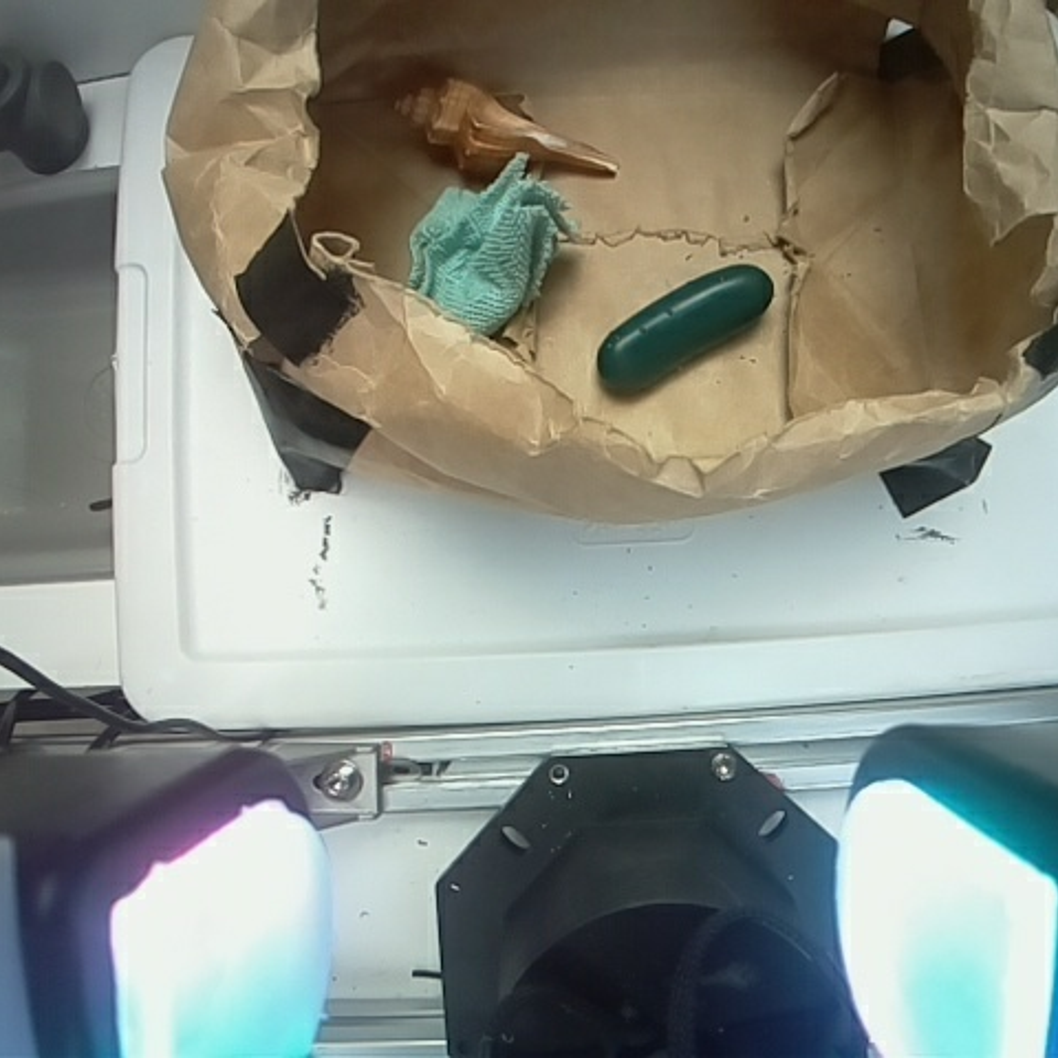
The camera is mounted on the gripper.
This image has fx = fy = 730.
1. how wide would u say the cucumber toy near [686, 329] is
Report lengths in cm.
About 2.6 cm.
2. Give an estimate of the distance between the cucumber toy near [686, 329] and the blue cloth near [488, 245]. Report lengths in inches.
About 3.1 in.
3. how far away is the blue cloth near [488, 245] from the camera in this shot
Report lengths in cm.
About 26.2 cm.
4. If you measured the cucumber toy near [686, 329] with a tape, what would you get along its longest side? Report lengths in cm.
About 7.3 cm.
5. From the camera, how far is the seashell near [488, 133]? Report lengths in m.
About 0.266 m.
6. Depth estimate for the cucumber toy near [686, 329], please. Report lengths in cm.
About 26.9 cm.
